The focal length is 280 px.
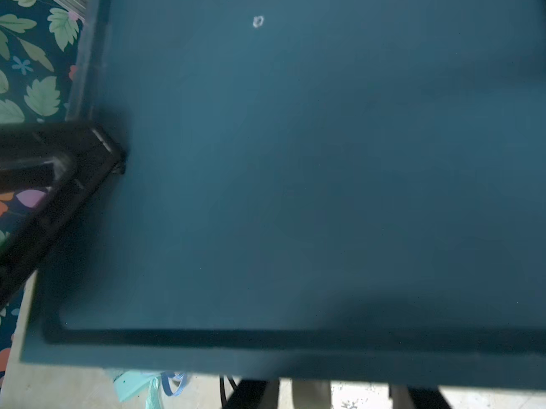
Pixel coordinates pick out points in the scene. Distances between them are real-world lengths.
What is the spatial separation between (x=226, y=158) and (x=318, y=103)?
0.03 m

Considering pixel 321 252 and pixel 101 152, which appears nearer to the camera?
pixel 321 252

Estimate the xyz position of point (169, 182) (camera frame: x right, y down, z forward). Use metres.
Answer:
(-0.032, -0.007, 0.099)

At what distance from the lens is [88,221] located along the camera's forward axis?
11.2cm

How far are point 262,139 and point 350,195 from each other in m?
0.03

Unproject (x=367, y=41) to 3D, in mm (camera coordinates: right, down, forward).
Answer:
(29, -47, 83)

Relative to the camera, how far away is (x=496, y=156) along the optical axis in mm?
61

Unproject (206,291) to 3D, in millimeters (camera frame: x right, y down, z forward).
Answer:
(-19, 24, 90)

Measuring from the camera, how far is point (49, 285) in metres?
0.11

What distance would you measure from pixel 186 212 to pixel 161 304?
2.7 cm

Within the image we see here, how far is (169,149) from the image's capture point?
0.336 feet

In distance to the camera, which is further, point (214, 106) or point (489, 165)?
point (214, 106)

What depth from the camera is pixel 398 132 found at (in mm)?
74

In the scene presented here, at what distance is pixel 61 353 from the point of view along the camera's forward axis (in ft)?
0.36

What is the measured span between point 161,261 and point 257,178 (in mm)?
40

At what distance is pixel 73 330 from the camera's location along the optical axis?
0.11 m

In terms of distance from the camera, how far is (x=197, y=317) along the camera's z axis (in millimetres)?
93

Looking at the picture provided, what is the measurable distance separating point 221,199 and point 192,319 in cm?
3.6

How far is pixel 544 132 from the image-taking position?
5.7cm

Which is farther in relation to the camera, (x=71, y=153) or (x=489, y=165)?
(x=71, y=153)

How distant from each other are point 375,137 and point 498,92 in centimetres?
3.2
